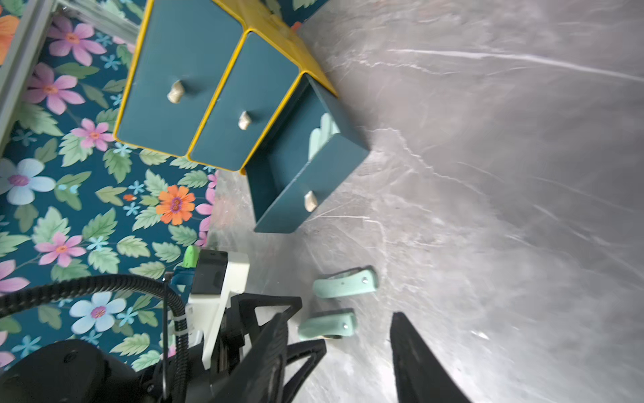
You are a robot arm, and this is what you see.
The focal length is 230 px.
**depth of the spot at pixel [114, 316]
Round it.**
56 cm

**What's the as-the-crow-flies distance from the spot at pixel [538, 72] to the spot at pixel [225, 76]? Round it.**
30 cm

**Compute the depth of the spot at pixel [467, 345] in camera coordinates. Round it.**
18 cm

